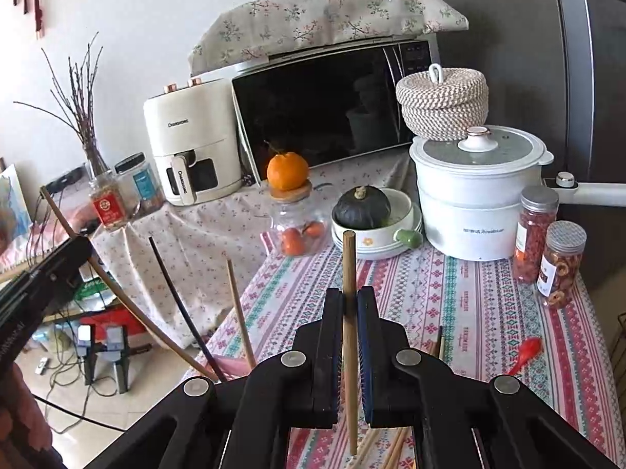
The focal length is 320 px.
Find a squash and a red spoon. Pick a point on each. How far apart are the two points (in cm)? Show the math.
Squash: pixel (362, 208), depth ≈ 54.1 cm
Red spoon: pixel (530, 349), depth ≈ 33.0 cm
Difference in the image plane ≈ 27.7 cm
Depth difference = 54.1 - 33.0 = 21.1 cm
Total distance = √(difference in the image plane² + depth difference²) = √(27.7² + 21.1²) = 34.8 cm
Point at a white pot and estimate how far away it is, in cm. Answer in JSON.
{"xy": [473, 180], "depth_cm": 41.3}
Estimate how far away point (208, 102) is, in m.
0.644
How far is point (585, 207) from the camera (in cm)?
53.5
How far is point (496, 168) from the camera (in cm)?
39.8
